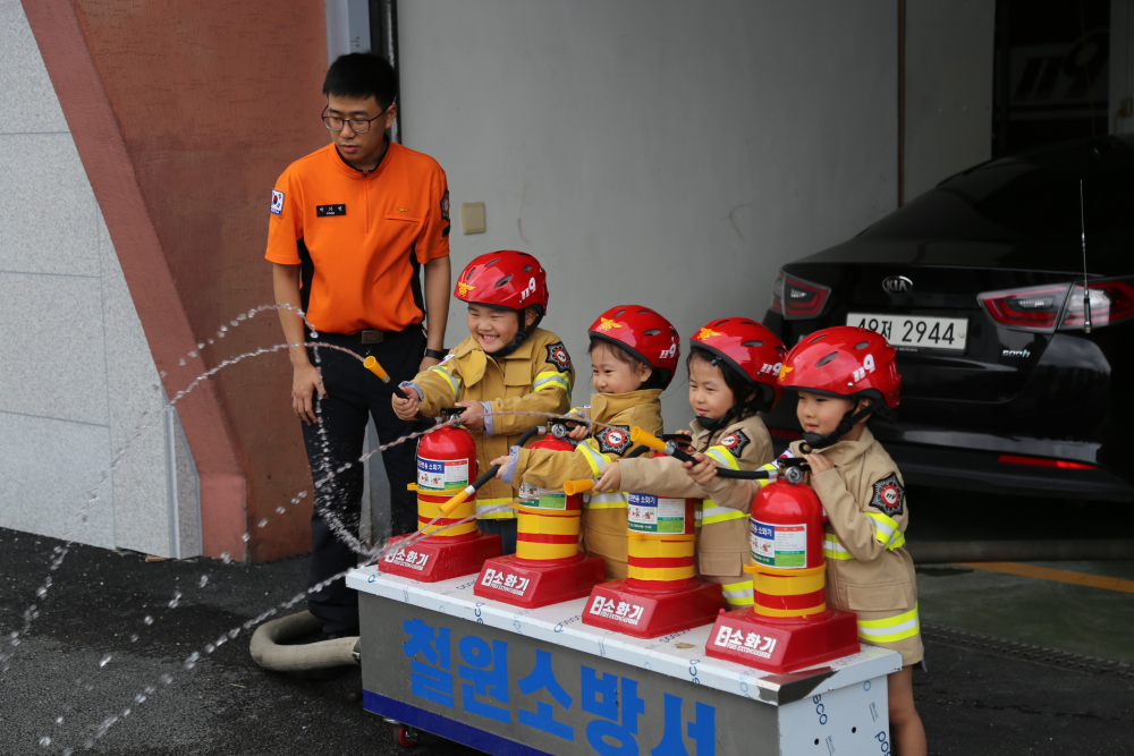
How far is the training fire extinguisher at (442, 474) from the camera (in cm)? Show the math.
Edges: (444, 425), (444, 536)
Real size ≈ 33.4 cm
Size in pixels = 536 - 425 = 111 px
Focal length ≈ 1220 px
Depth = focal length · real size / size in pixels = 1220 · 33.4 / 111 = 367.1 cm
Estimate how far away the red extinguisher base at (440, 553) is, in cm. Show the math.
Edges: (378, 571), (502, 544)
Real size ≈ 37.9 cm
Size in pixels = √((502 - 378)² + (571 - 544)²) = 127 px
Depth = focal length · real size / size in pixels = 1220 · 37.9 / 127 = 364.1 cm
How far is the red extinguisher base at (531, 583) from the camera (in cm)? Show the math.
Edges: (475, 583), (605, 578)
Real size ≈ 36.3 cm
Size in pixels = √((605 - 475)² + (583 - 578)²) = 130 px
Depth = focal length · real size / size in pixels = 1220 · 36.3 / 130 = 340.7 cm
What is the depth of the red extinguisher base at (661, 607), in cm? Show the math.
Edges: (584, 608), (722, 606)
Real size ≈ 35.4 cm
Size in pixels = √((722 - 584)² + (608 - 606)²) = 138 px
Depth = focal length · real size / size in pixels = 1220 · 35.4 / 138 = 313.0 cm
